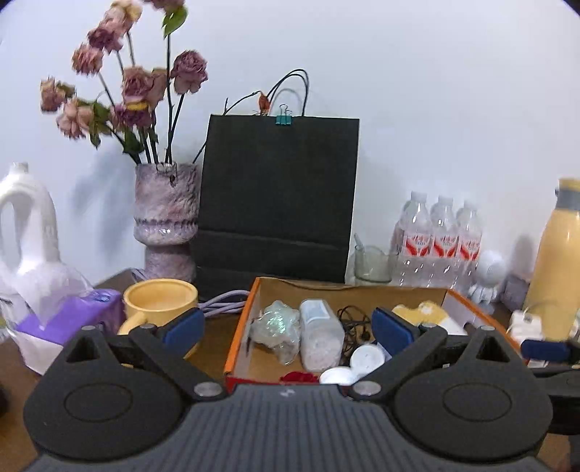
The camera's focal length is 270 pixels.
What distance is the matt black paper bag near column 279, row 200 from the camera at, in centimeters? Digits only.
42.4

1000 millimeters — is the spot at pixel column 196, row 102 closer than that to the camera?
Yes

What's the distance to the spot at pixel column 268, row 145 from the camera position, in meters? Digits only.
0.413

